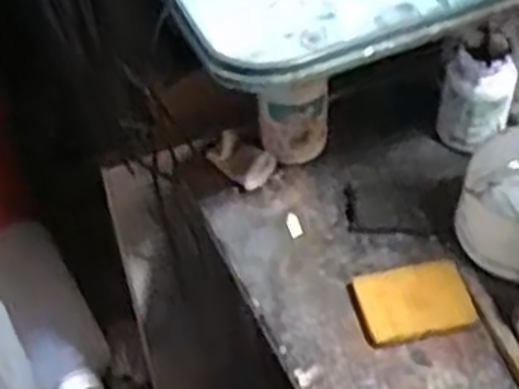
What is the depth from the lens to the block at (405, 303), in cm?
59.3
